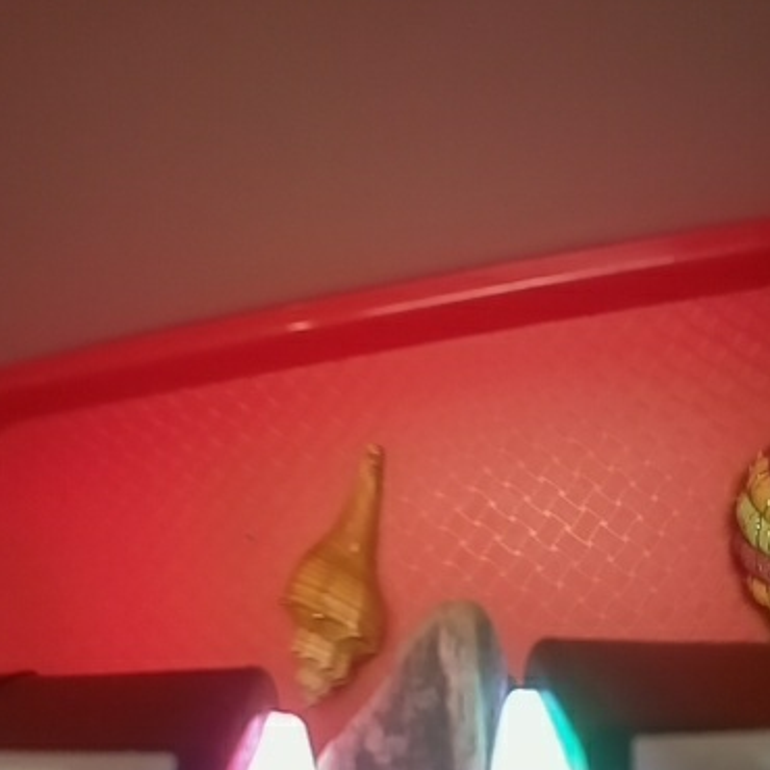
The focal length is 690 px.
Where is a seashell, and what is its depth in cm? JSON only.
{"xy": [342, 592], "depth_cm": 21.3}
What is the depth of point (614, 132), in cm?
17.3
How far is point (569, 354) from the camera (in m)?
0.234
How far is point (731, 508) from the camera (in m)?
0.215
